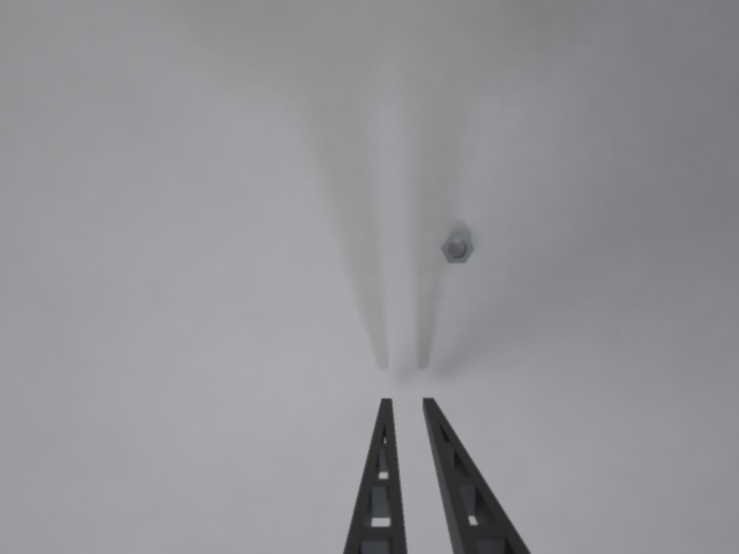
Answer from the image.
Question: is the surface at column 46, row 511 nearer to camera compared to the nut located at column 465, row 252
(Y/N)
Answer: N

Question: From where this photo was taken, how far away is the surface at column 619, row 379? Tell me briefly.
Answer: 14.4 centimeters from the camera.

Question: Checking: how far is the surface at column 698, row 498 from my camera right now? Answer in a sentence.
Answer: Its depth is about 15.2 centimeters.

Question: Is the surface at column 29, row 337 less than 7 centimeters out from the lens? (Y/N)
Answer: N

